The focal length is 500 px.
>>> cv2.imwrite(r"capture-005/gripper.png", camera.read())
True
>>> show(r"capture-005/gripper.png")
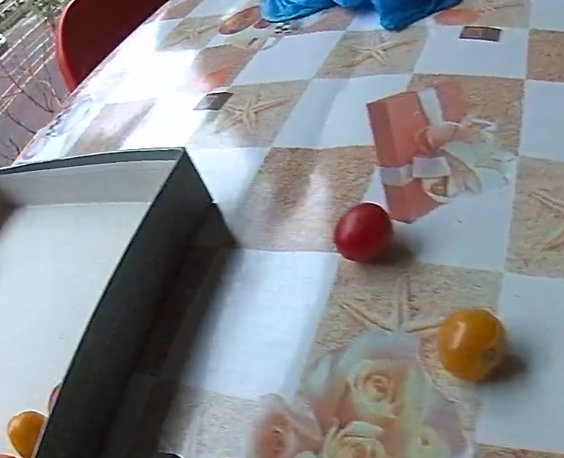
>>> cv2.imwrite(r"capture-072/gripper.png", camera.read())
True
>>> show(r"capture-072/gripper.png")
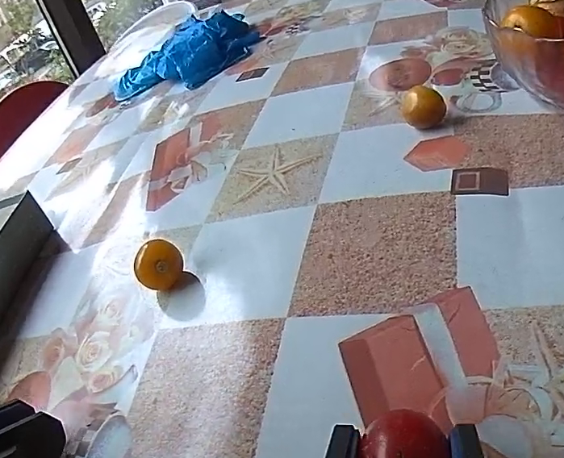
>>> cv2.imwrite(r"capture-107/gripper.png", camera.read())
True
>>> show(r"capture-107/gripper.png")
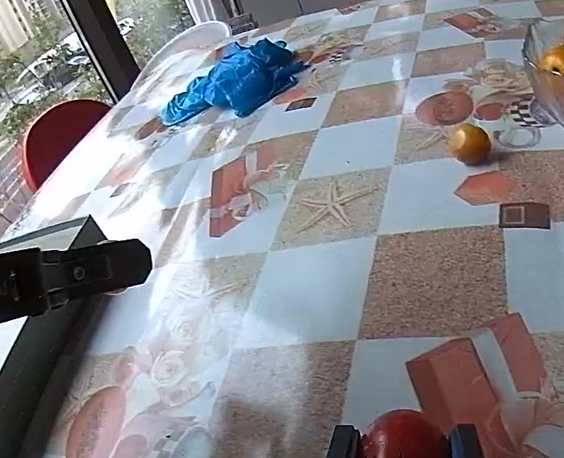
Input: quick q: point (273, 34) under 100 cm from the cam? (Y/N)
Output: Y
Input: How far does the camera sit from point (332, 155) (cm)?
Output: 33.6 cm
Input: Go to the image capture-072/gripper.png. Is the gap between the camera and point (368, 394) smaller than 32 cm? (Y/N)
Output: Y
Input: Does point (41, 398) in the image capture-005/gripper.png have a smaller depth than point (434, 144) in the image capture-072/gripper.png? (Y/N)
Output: Y
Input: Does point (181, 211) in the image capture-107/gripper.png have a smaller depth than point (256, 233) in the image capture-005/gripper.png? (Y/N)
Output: N
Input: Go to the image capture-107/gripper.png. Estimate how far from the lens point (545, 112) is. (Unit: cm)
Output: 29.1 cm
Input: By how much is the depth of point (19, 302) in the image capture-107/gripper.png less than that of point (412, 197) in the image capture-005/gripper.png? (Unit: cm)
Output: 8.7 cm
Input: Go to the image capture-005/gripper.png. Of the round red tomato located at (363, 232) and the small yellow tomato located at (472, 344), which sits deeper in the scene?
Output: The round red tomato
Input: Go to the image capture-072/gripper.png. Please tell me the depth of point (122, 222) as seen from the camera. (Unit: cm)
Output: 29.7 cm
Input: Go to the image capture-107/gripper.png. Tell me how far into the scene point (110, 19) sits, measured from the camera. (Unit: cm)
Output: 141.4 cm
